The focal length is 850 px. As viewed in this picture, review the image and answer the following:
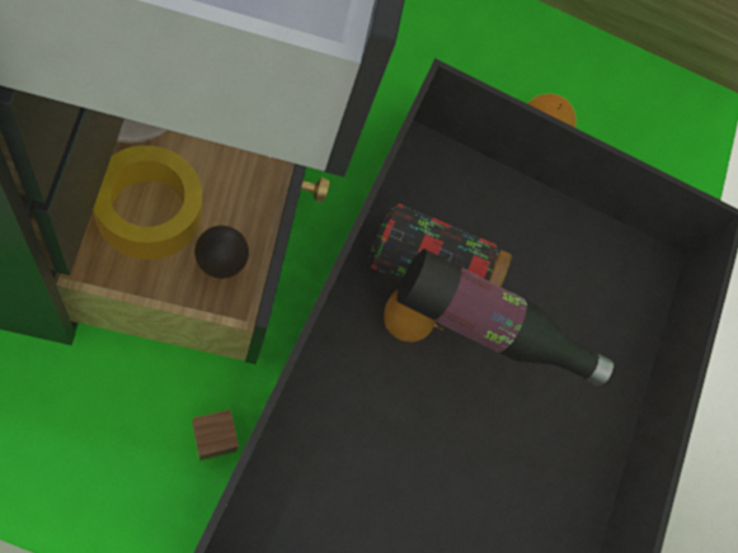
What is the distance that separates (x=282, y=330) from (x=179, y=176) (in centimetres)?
19.7

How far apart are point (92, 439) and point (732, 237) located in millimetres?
725

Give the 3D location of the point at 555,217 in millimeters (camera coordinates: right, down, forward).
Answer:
(231, -73, 1047)

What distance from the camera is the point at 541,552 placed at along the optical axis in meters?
0.90

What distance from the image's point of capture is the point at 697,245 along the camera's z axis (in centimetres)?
104.0

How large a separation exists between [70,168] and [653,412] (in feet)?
2.17

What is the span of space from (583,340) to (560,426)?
0.11 meters

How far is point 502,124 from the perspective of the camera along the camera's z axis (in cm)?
99.2

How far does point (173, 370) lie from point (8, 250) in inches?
11.01

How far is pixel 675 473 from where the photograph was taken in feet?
2.74

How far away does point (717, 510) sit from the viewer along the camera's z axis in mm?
1923

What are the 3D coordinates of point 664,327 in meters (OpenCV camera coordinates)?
(0.358, 0.062, 1.021)

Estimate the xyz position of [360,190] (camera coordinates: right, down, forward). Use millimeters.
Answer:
(-10, -102, 1009)

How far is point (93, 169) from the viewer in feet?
2.38

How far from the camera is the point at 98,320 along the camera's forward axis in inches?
33.65

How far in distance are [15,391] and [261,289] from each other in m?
0.27

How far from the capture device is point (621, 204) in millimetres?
1033

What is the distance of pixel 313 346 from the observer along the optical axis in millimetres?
927
